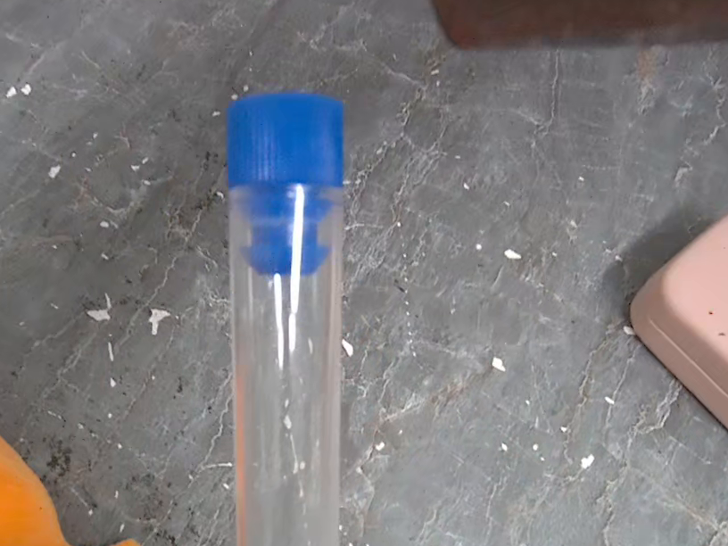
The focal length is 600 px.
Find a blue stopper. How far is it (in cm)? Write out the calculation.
Position in the image: (284, 128)
Edges: (227, 140), (343, 140)
Size in pixels = 343 - 227 = 116 px
Actual size ≈ 1.5 cm
Distance from the camera = focal length · actual size / size in pixels = 600 · 1.5 / 116 = 7.8 cm
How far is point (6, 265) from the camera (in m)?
0.262
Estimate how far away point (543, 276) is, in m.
0.261
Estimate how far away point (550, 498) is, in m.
0.225
